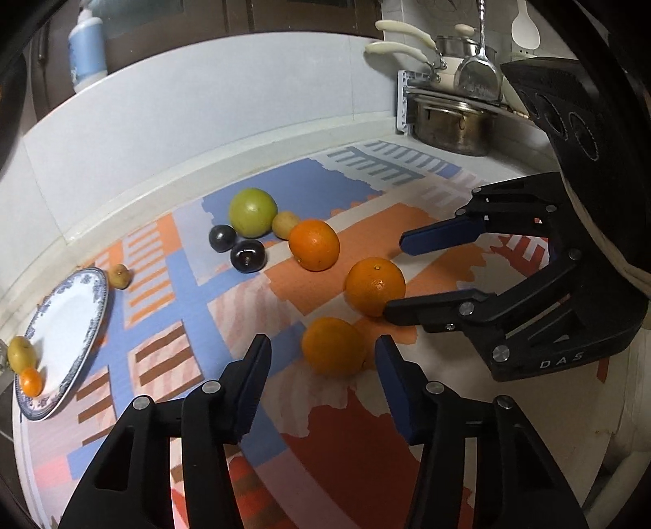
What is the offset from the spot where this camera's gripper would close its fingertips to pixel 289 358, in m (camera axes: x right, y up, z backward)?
(-0.021, -0.017, -0.021)

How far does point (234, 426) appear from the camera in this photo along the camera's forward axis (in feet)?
0.21

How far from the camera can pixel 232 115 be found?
0.32 metres

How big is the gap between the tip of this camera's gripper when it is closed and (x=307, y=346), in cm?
1.0

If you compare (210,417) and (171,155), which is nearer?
(210,417)

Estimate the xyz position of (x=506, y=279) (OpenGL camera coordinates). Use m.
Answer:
(0.167, -0.002, -0.182)

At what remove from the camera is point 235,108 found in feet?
1.02

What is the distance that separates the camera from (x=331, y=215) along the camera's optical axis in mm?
265

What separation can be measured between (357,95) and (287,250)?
1.365 ft

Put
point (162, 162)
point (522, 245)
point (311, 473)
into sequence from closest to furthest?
point (311, 473) < point (522, 245) < point (162, 162)

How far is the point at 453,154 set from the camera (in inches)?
16.69

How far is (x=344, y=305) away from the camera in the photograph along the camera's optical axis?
7.04 inches

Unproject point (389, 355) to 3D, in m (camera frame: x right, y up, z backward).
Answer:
(0.028, -0.033, -0.098)

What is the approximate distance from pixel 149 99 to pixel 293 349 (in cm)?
37.4

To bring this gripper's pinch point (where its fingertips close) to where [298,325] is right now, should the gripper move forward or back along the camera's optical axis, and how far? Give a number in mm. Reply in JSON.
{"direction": "forward", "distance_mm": 39}

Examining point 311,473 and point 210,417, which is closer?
point 210,417

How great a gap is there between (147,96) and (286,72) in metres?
0.23

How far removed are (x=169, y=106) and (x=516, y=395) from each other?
490 millimetres

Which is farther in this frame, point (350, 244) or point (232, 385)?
point (350, 244)

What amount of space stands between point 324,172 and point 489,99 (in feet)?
1.23

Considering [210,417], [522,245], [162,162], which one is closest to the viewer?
[210,417]

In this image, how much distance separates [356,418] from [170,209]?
35.9 centimetres

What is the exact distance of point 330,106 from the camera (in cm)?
40.4

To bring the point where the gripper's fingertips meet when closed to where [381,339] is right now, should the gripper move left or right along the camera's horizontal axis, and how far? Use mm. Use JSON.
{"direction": "right", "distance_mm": 27}

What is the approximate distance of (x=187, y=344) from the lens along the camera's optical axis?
16.2cm

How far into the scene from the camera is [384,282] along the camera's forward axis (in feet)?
0.50

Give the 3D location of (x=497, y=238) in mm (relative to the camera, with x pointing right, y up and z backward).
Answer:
(190, 41, -221)
